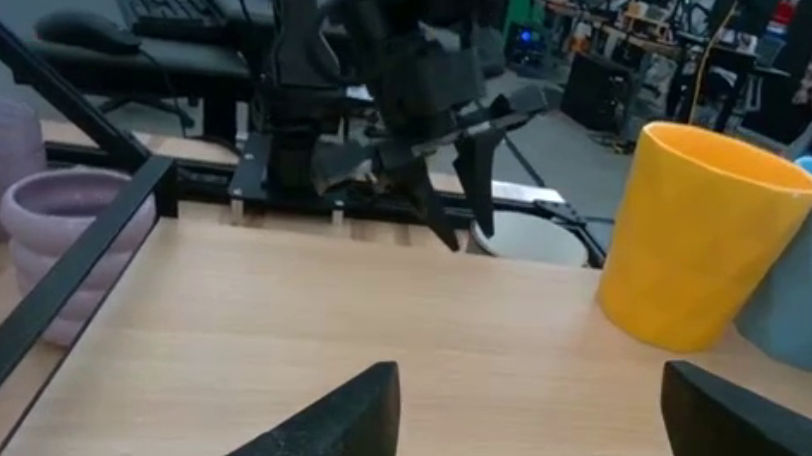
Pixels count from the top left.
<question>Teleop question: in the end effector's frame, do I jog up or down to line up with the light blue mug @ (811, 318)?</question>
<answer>Go down.</answer>
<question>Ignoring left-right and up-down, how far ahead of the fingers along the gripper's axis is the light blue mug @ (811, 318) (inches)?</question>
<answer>6.7 in along the approach axis.</answer>
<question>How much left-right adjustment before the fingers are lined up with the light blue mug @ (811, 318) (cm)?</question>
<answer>It comes to 16.1 cm to the right.</answer>
